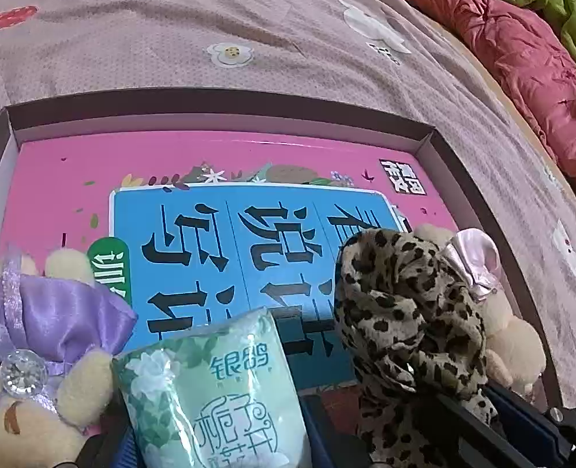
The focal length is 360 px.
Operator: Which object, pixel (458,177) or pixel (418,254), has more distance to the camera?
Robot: pixel (458,177)
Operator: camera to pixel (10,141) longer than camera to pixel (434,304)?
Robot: yes
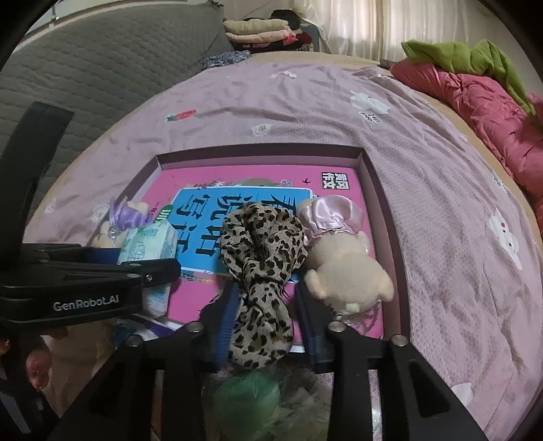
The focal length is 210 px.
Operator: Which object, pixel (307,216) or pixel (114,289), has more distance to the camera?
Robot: pixel (307,216)
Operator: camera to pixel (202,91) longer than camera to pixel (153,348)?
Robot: yes
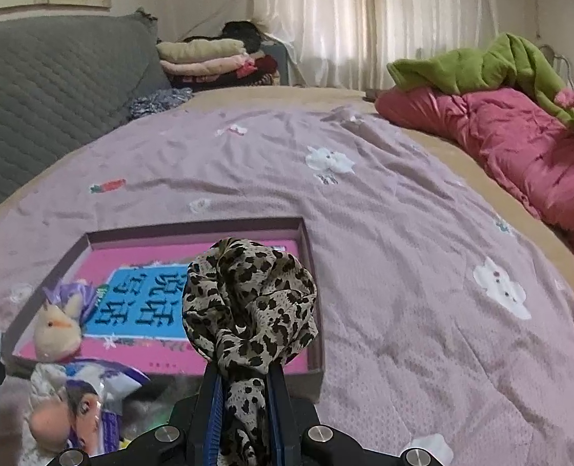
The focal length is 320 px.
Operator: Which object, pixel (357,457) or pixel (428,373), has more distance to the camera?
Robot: pixel (428,373)
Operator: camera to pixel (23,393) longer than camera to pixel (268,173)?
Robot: no
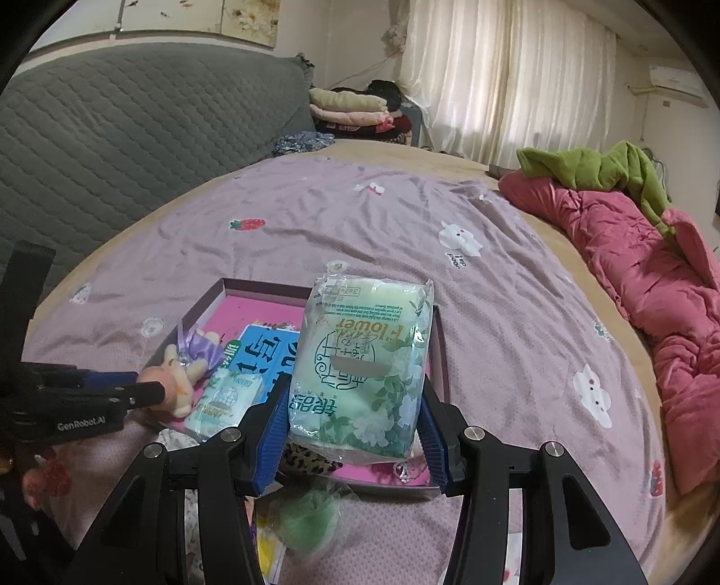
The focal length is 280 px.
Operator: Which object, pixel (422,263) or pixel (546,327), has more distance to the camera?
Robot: pixel (422,263)
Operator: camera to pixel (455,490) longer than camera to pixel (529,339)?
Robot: no
